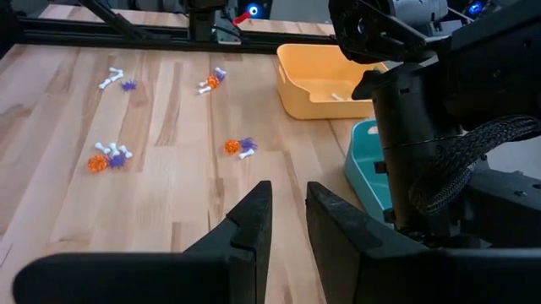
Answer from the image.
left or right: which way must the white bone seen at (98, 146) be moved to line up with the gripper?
right
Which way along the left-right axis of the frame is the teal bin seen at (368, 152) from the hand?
right
